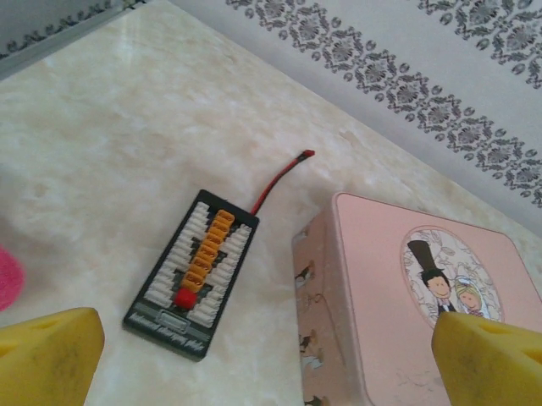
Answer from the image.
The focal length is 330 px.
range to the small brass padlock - No small brass padlock in view
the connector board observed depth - 0.272 m
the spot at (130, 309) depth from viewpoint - 0.247 m
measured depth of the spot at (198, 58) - 0.469 m
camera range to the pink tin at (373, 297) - 0.256 m
